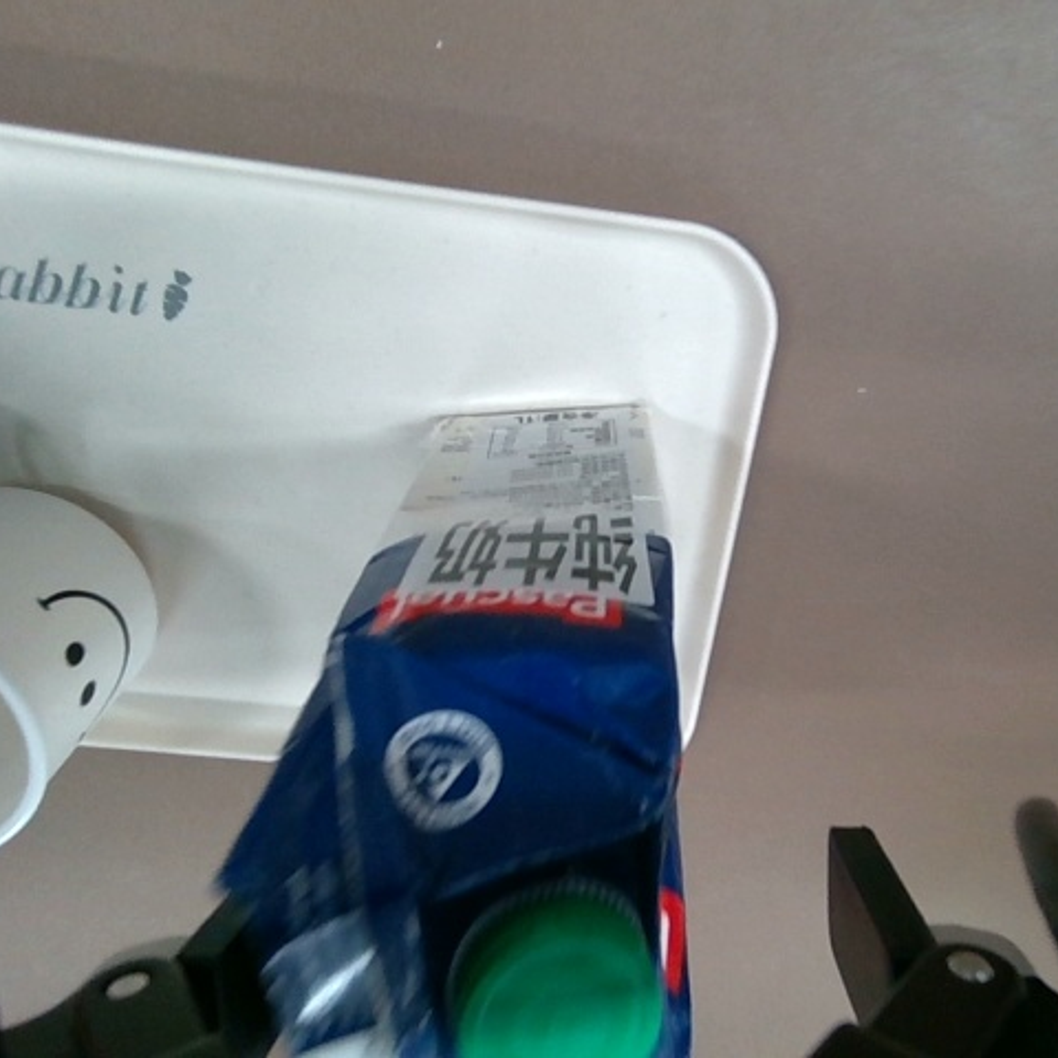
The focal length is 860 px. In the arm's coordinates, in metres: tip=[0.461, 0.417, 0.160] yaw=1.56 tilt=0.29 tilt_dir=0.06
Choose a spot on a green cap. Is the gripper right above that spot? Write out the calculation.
Green cap: pixel (556, 975)
Going straight down, the gripper lands at: (588, 519)
Offset right in the picture ≈ 0.000 m
Offset up in the picture ≈ 0.027 m, ignoring height (the point only appears below the landing spot because of the viewpoint)
Picture right, in the arm's axes = (cos(yaw), sin(yaw)) = (cos(1.56), sin(1.56)) = (0.011, 1.000)
Picture up, in the arm's axes = (-sin(yaw), cos(yaw)) = (-1.000, 0.011)
Move = offset right × picture right + offset up × picture up = 0.000 × (0.011, 1.000) + 0.027 × (-1.000, 0.011) = (-0.027, 0.000) m
Goal = tip + move = (0.461, 0.417) + (-0.027, 0.000) = (0.434, 0.417) m
Distance to move = √((-0.027)² + 0.000²) = 0.027 m
Lined up (within 0.02 m)? 0.027 ≥ 0.02, so no
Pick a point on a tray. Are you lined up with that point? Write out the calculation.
Tray: pixel (214, 351)
Going straight down, the gripper lands at: (588, 519)
Offset right in the picture ≈ -0.120 m
Offset up in the picture ≈ 0.065 m
Picture right, in the arm's axes = (cos(yaw), sin(yaw)) = (cos(1.56), sin(1.56)) = (0.011, 1.000)
Picture up, in the arm's axes = (-sin(yaw), cos(yaw)) = (-1.000, 0.011)
Move = offset right × picture right + offset up × picture up = -0.120 × (0.011, 1.000) + 0.065 × (-1.000, 0.011) = (-0.066, -0.119) m
Goal = tip + move = (0.461, 0.417) + (-0.066, -0.119) = (0.395, 0.298) m
Distance to move = √((-0.066)² + (-0.119)²) = 0.136 m
Lined up (within 0.02 m)? 0.136 ≥ 0.02, so no
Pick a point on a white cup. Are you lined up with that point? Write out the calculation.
White cup: pixel (38, 600)
Going straight down, the gripper lands at: (588, 519)
Offset right in the picture ≈ -0.161 m
Offset up in the picture ≈ 0.004 m
Picture right, in the arm's axes = (cos(yaw), sin(yaw)) = (cos(1.56), sin(1.56)) = (0.011, 1.000)
Picture up, in the arm's axes = (-sin(yaw), cos(yaw)) = (-1.000, 0.011)
Move = offset right × picture right + offset up × picture up = -0.161 × (0.011, 1.000) + 0.004 × (-1.000, 0.011) = (-0.006, -0.161) m
Goal = tip + move = (0.461, 0.417) + (-0.006, -0.161) = (0.455, 0.256) m
Distance to move = √((-0.006)² + (-0.161)²) = 0.161 m
Lined up (within 0.02 m)? 0.161 ≥ 0.02, so no
